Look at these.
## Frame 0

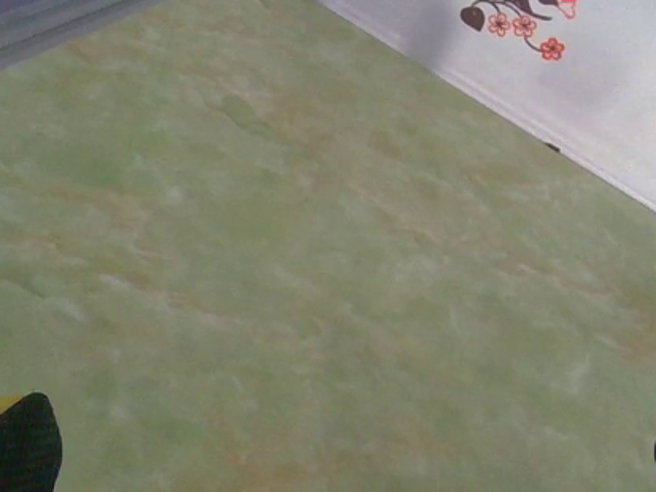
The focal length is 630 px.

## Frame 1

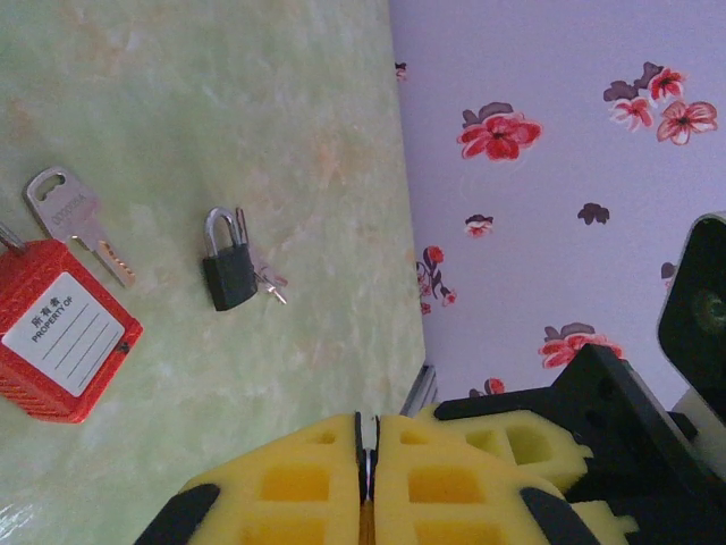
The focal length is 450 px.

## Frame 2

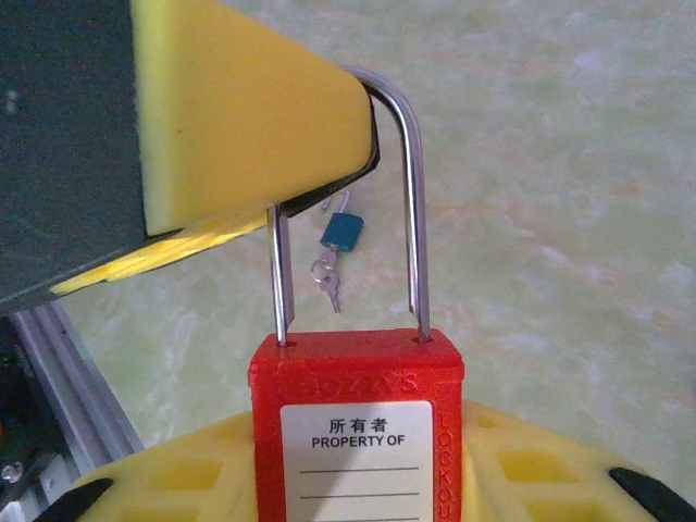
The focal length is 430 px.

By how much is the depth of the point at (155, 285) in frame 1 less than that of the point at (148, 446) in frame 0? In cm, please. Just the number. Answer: 6.8
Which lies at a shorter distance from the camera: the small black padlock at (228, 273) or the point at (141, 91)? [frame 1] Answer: point at (141, 91)
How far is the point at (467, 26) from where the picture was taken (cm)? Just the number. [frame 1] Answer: 64.4
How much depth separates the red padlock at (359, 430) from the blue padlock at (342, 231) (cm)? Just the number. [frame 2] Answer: 21.8
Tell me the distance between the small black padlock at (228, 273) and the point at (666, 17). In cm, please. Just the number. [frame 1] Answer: 66.4
